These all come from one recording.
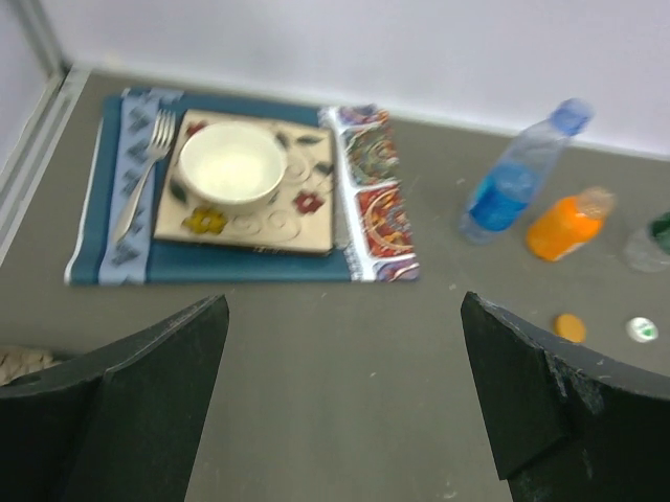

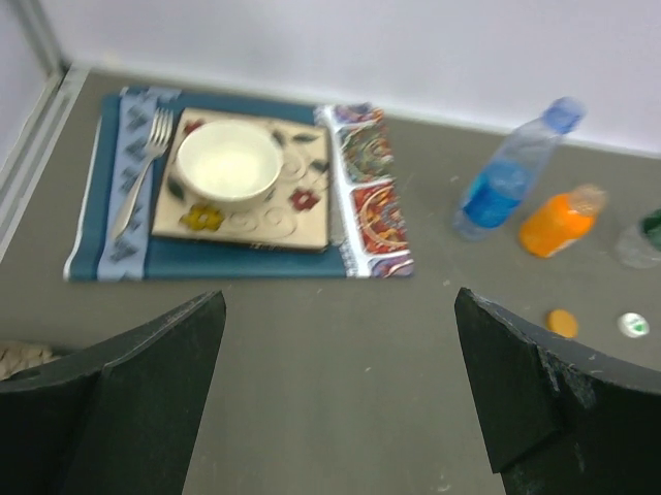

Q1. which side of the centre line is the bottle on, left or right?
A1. right

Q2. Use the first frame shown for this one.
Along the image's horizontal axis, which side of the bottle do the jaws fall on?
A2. left

